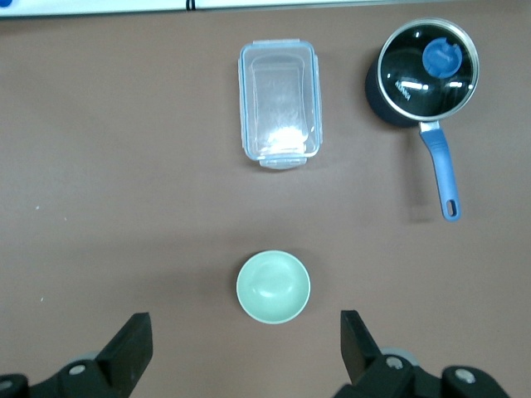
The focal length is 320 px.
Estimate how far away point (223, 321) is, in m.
0.641
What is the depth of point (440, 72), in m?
0.529
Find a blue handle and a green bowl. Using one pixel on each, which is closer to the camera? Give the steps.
Blue handle: pixel (434, 138), depth ≈ 56.2 cm
Green bowl: pixel (274, 279), depth ≈ 63.2 cm
Comparison: 56.2 < 63.2
Answer: blue handle
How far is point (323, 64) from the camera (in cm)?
62.3
